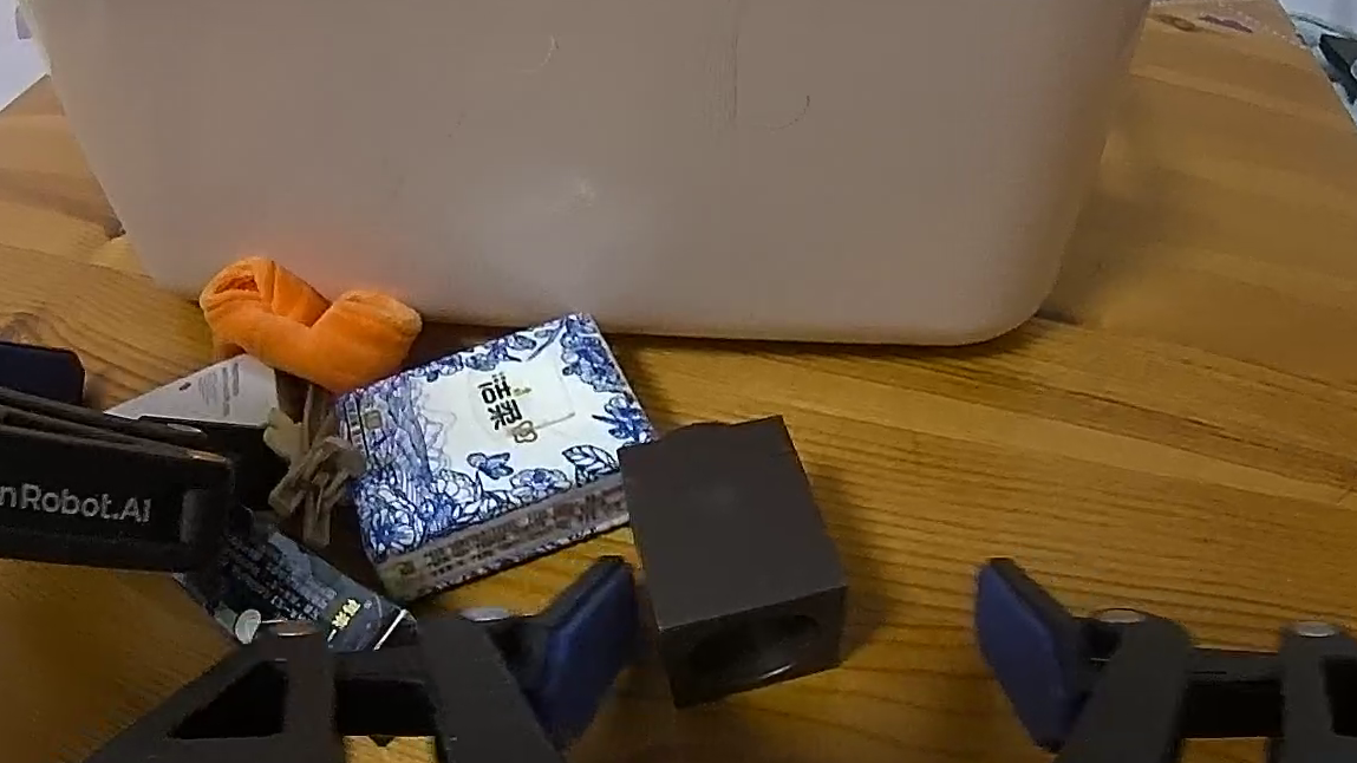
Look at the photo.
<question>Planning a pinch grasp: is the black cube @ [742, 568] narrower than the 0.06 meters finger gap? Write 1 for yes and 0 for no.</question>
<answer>1</answer>
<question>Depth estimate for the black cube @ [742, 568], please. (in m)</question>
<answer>It's roughly 0.143 meters from the lens.</answer>
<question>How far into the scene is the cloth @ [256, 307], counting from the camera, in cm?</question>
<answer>18.8 centimeters.</answer>
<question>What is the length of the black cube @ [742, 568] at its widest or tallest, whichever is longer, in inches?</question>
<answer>I'd guess 2.0 inches.</answer>
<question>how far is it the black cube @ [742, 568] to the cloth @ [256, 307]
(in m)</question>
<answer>Around 0.142 meters.</answer>
